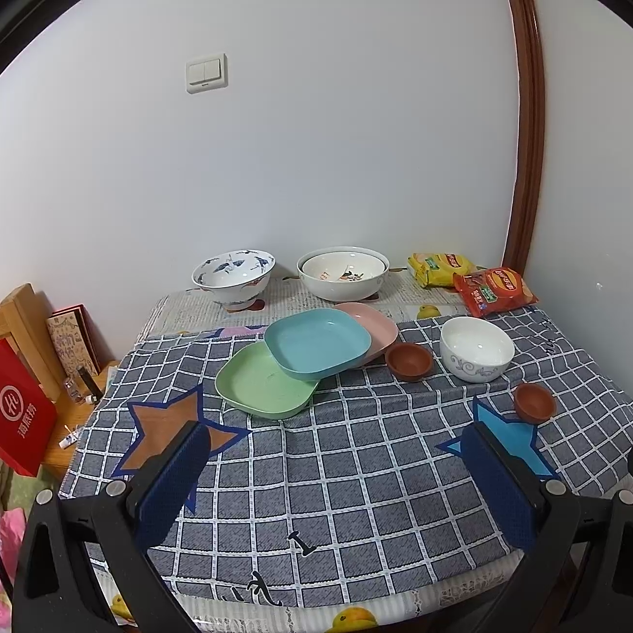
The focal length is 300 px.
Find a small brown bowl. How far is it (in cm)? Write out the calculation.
Location: (408, 360)
Edge pixels: (385, 362), (433, 362)
Apparent span = 433 − 385 = 48 px
Actual span ≈ 7.4 cm
Distance = focal length × actual span ÷ apparent span = 300 × 7.4 ÷ 48 = 46.2 cm
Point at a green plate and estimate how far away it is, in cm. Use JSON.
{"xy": [264, 384], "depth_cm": 42.8}
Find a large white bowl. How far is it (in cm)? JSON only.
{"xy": [342, 273], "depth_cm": 69.7}
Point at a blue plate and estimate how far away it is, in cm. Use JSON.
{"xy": [316, 343], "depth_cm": 46.1}
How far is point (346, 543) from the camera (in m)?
0.252
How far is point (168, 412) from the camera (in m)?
0.358
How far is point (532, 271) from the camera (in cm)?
73.3
